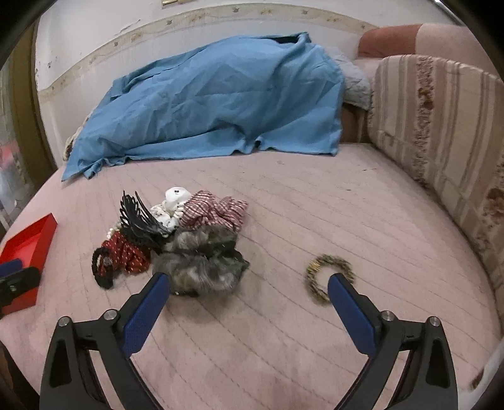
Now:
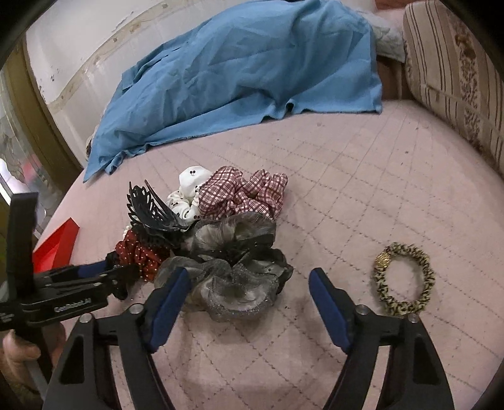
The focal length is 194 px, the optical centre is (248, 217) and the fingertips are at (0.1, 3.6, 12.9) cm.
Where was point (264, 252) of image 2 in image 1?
[229, 252]
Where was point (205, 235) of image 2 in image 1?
[185, 238]
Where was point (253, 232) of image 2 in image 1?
[221, 239]
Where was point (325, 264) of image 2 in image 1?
[271, 266]
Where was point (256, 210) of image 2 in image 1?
[223, 225]
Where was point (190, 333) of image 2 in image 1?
[169, 312]
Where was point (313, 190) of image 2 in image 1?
[266, 215]
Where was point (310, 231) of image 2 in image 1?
[261, 243]
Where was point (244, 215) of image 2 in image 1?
[215, 227]
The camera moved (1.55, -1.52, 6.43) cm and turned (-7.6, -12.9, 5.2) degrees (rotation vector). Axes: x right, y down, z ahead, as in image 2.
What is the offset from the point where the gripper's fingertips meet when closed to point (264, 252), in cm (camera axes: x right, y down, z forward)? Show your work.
In image 1: (229, 252)
Lens distortion: small
Without the rotation = (229, 252) rotated by (7.6, 12.9, -5.2) degrees = (275, 226)
Disparity in y = 226 − 252 = -26 px
Pixels from centre = 226 − 217 = 9 px
Depth = (focal length × move down − pixels from centre × move ahead) / disparity = (194 × (-1.52) − 9 × 6.43) / (-26) = (-294.88 − 57.87) / (-26) = -352.75 / (-26) = 13.6 cm
Right of the camera = (x − centre x) × depth / focal length = (264 − 248) × 13.6 / 194 = 1.1 cm
Down from the camera = (y − centre y) × depth / focal length = (252 − 217) × 13.6 / 194 = 2.5 cm
Offset = (right, down, depth) − fingertips = (1.1, 2.5, 13.6) − (0.1, 3.6, 12.9) = (1.0, -1.1, 0.7) cm
Between the fingers? maybe
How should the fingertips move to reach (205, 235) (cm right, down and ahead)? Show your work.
In image 1: (185, 238)
Lens distortion: too large to triangulate
Depth ≈ 15.6 cm
Right of the camera = (x − centre x) × depth / focal length = (205 − 248) × 15.6 / 194 = -3.5 cm
Down from the camera = (y − centre y) × depth / focal length = (235 − 217) × 15.6 / 194 = 1.4 cm
Offset = (right, down, depth) − fingertips = (-3.5, 1.4, 15.6) − (0.1, 3.6, 12.9) = (-3.6, -2.2, 2.7) cm
Between the fingers? no
